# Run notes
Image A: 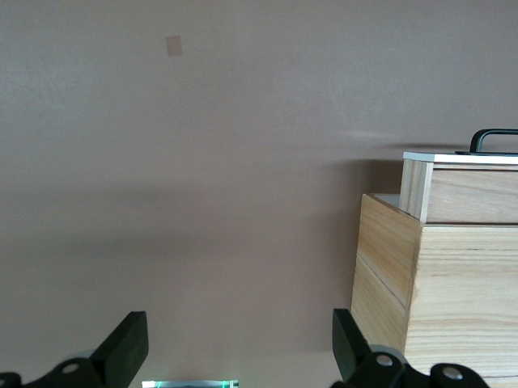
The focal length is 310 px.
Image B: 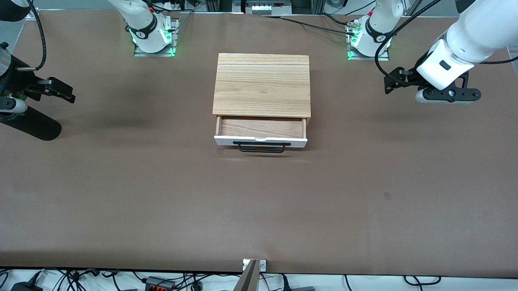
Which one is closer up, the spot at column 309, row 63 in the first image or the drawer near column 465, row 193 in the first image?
The drawer near column 465, row 193 in the first image.
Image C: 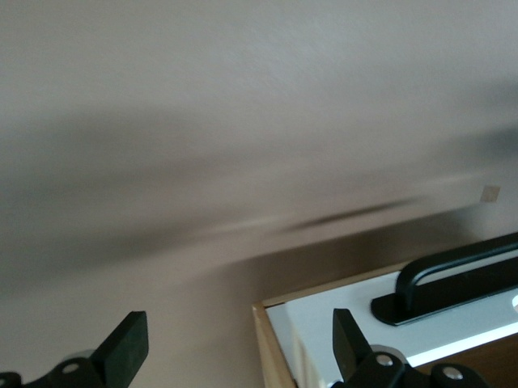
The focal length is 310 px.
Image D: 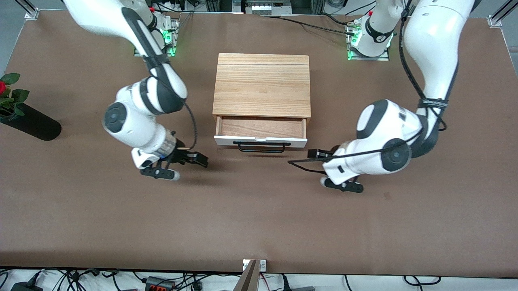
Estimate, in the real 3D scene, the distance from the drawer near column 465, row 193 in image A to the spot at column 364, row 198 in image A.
162 mm.
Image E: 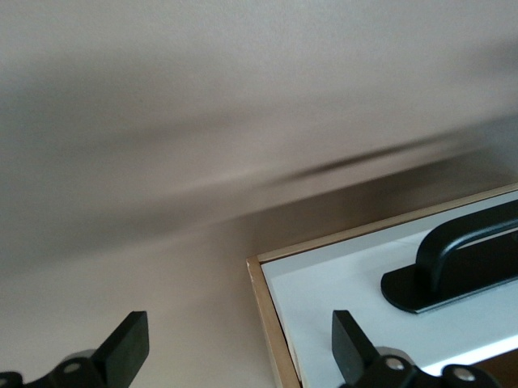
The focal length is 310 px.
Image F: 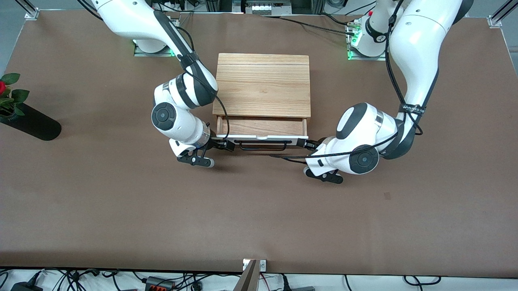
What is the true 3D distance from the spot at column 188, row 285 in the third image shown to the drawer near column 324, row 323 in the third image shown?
178 mm.
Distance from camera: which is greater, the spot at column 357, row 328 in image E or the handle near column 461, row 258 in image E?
The handle near column 461, row 258 in image E.
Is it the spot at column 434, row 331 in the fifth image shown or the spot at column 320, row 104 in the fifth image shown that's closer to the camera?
The spot at column 434, row 331 in the fifth image shown.
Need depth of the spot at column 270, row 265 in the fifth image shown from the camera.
320 mm.
